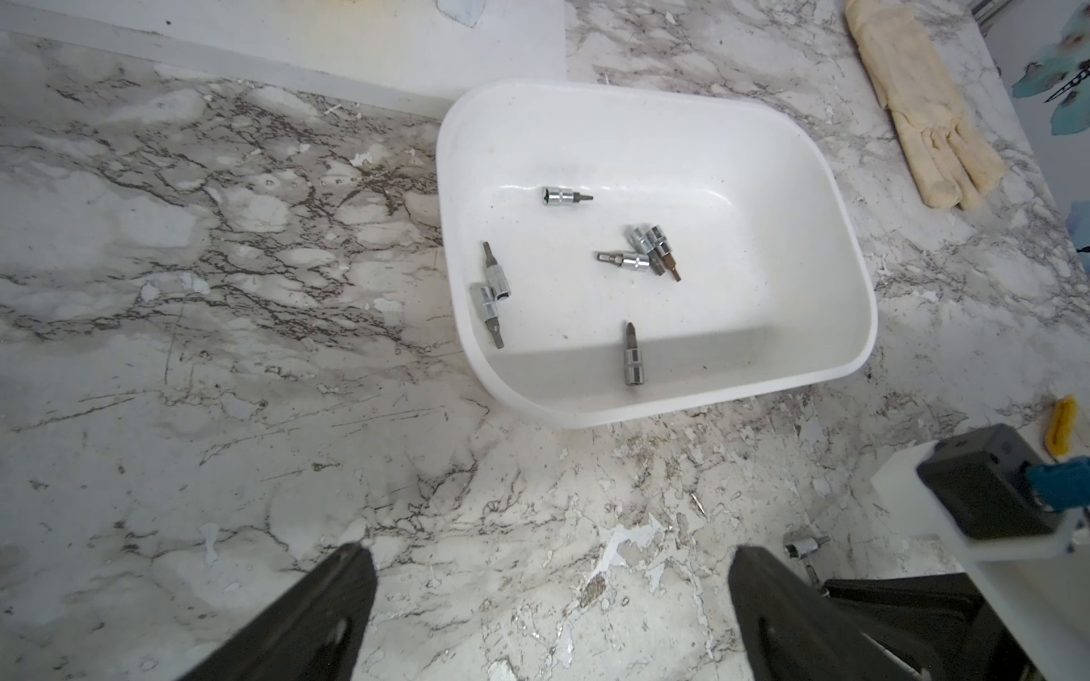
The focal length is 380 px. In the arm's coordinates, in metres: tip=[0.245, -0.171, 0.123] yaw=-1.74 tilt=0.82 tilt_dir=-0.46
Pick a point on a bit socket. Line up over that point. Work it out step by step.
Bit socket: at (554, 194)
Going straight down, the gripper lands at: (484, 518)
Offset right in the image ≈ 0.033 m
Offset up in the image ≈ 0.181 m
Image right, in the arm's axes = (cos(yaw), sin(yaw)) = (cos(-1.74), sin(-1.74)) = (-0.168, -0.986)
Image up, in the arm's axes = (-sin(yaw), cos(yaw)) = (0.986, -0.168)
Move = offset right × image right + offset up × image up = 0.033 × (-0.168, -0.986) + 0.181 × (0.986, -0.168) = (0.173, -0.063) m
Target = tip + move = (0.245, -0.171) + (0.173, -0.063) = (0.418, -0.234) m
Distance to move = √(0.173² + (-0.063)²) = 0.184 m
Lined up before moving (within 0.02 m)? 0.184 ≥ 0.02, so no
